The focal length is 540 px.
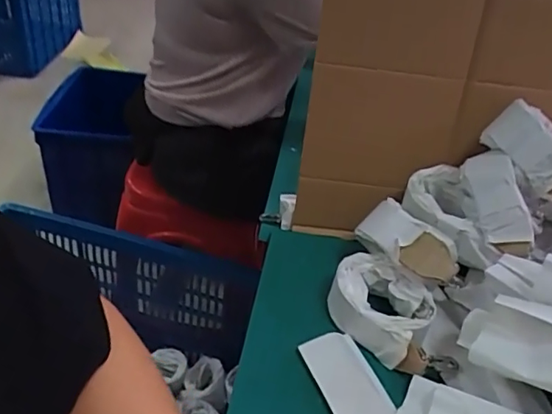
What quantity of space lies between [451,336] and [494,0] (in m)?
0.32

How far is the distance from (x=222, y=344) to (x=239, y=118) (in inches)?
22.17

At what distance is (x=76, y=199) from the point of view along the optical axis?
1.50m

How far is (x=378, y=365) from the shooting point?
51.4cm

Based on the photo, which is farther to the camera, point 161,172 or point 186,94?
point 161,172

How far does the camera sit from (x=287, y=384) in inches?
19.34

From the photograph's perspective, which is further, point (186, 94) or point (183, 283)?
point (183, 283)

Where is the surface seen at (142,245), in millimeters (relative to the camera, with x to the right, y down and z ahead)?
(-274, 79, 1105)

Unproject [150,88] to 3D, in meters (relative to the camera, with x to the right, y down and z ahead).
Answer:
(-0.236, -0.223, 1.013)

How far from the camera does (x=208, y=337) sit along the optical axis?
1.24 meters

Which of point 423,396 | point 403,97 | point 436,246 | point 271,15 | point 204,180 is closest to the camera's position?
point 423,396

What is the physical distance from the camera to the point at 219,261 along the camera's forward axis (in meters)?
1.14

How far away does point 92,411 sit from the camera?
34.2cm

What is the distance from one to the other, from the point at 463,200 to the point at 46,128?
1.40 meters

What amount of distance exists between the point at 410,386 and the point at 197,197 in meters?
0.78

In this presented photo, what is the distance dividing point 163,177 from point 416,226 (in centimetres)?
76.7

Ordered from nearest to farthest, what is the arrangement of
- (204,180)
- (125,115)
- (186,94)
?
(186,94) → (204,180) → (125,115)

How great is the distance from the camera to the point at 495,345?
1.449 feet

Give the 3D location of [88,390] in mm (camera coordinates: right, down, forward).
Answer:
(-120, 118, 346)

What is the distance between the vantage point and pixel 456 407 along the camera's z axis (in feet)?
1.47

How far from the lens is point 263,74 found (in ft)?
3.59

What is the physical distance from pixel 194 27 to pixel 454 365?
0.70 meters
